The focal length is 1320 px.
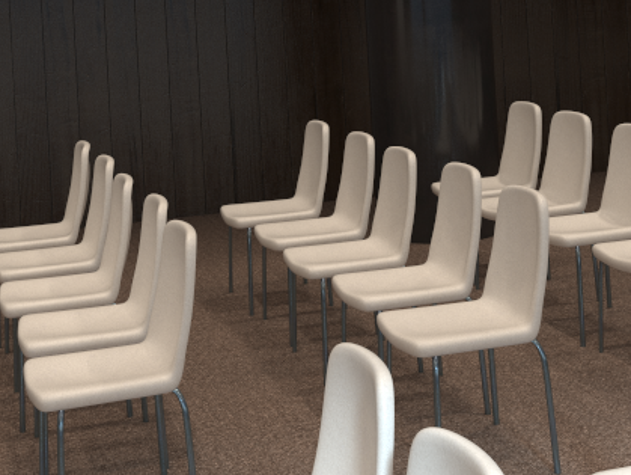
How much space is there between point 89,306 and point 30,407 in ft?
1.80

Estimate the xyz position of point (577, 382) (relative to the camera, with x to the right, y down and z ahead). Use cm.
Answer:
(105, 56, 554)

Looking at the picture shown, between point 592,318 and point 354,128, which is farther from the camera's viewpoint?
point 354,128

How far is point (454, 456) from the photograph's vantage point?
2.40 metres

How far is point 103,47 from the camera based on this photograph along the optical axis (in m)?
9.06

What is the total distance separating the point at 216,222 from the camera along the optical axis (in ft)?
30.2

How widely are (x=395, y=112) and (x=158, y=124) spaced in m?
1.98

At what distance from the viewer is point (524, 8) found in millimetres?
9946

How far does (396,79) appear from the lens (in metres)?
8.04

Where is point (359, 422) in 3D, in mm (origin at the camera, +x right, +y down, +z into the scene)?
(93, 385, 2984)

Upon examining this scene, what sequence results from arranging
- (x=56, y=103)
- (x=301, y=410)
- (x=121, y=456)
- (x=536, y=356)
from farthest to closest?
(x=56, y=103)
(x=536, y=356)
(x=301, y=410)
(x=121, y=456)

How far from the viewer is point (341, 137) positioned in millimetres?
9691

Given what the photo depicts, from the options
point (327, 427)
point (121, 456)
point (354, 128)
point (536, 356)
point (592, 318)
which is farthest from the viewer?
point (354, 128)

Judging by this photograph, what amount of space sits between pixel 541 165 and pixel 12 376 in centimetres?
531

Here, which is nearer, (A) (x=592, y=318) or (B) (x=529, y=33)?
(A) (x=592, y=318)

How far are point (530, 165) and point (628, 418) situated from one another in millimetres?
2391

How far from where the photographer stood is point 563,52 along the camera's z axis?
10.1 m

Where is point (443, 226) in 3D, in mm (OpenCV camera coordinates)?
(520, -48, 5483)

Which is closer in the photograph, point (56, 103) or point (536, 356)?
point (536, 356)

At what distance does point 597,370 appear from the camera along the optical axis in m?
5.67

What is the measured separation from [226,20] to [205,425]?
4588mm

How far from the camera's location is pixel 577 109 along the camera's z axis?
33.5ft

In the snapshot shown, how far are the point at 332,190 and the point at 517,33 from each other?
1857 millimetres
